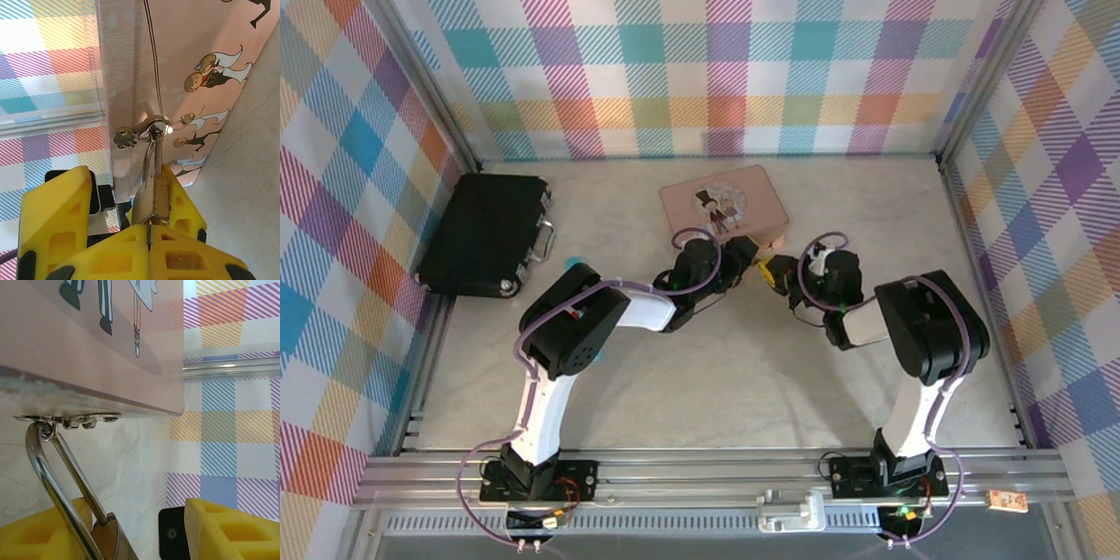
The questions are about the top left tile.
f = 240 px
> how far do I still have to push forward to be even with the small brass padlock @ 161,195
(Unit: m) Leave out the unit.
0.022
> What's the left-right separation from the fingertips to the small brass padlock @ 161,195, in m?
right by 0.006
